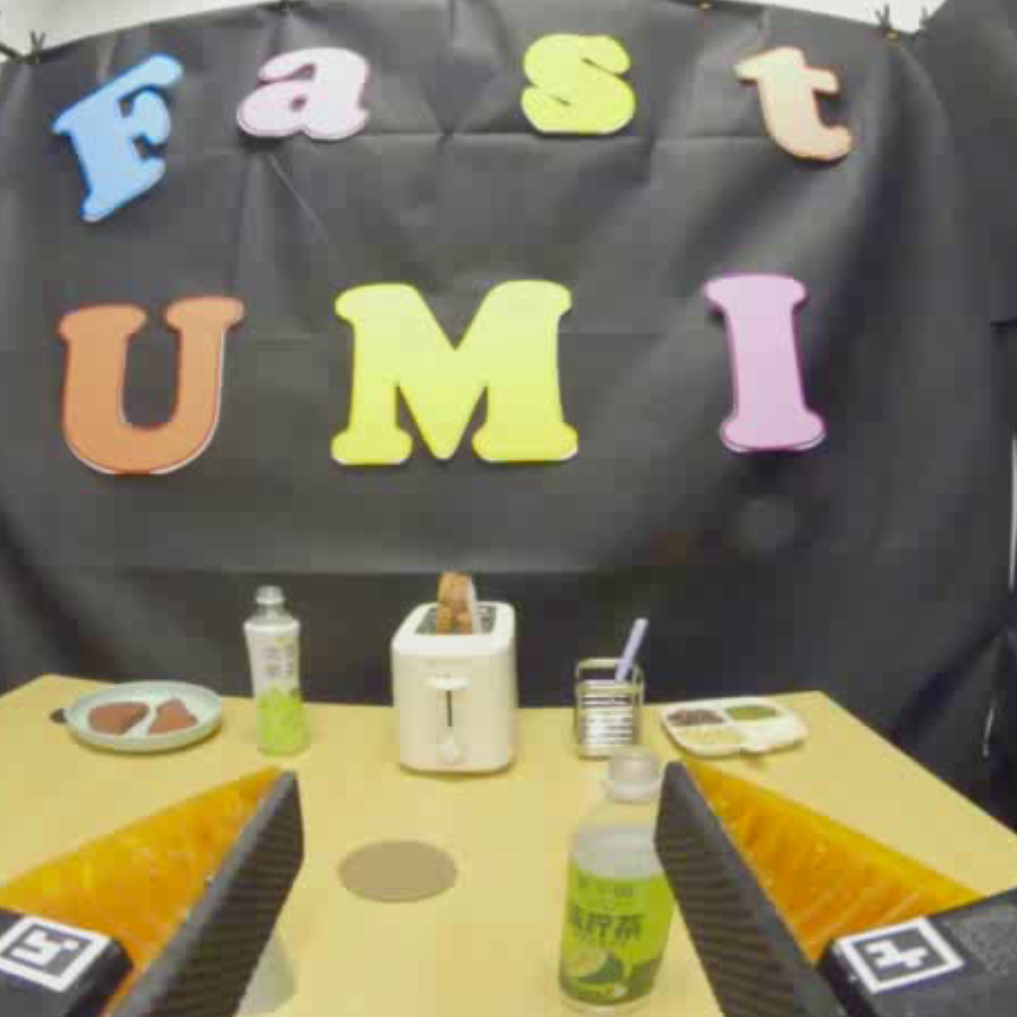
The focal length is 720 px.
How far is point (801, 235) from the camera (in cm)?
100.2
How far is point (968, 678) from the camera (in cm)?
94.5
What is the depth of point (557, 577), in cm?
100.1
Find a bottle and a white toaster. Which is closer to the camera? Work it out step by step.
Bottle: at (615, 915), depth: about 31.7 cm
White toaster: at (457, 696), depth: about 71.6 cm
Compare the depths: 31.7 < 71.6
Closer to the camera: bottle
